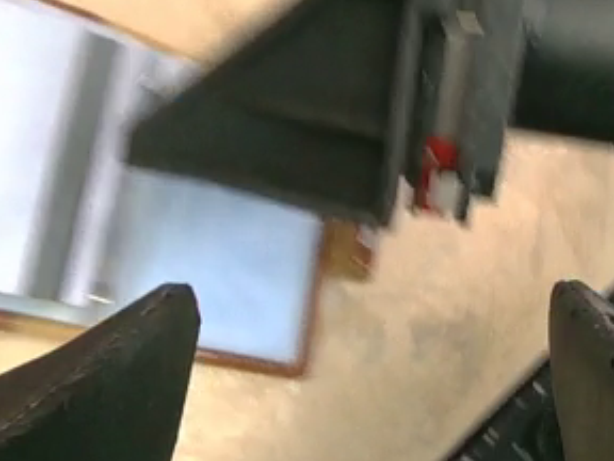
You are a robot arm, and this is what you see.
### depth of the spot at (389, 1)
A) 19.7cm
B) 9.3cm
A) 19.7cm

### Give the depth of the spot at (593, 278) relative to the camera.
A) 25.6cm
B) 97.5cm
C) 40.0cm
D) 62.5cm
C) 40.0cm

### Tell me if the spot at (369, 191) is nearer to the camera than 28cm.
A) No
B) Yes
B) Yes

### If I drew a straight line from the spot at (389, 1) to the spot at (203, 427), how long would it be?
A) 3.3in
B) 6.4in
B) 6.4in

